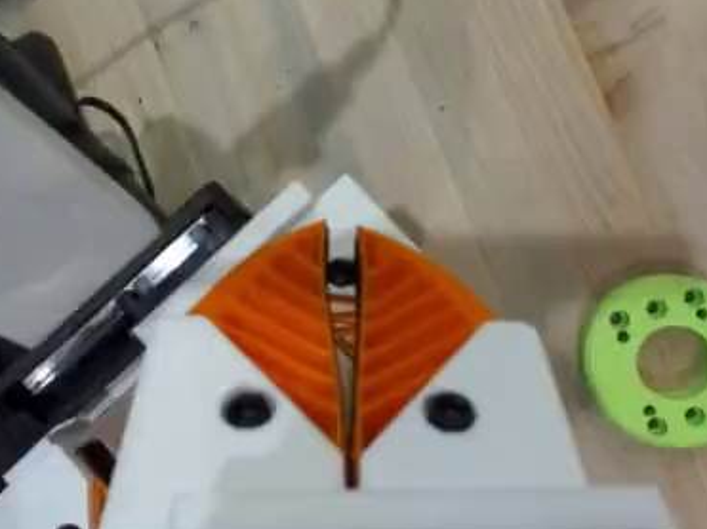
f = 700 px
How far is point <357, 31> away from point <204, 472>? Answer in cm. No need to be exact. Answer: Around 34 centimeters, point to point.
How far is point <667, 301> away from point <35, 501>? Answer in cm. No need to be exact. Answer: Around 30 centimeters, point to point.
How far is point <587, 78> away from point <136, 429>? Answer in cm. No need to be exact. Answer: Around 34 centimeters, point to point.
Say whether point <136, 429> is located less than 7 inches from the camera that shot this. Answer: Yes
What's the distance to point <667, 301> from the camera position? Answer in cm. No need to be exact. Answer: About 36 centimeters from the camera.
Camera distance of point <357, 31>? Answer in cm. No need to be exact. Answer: The depth is 40 centimeters.
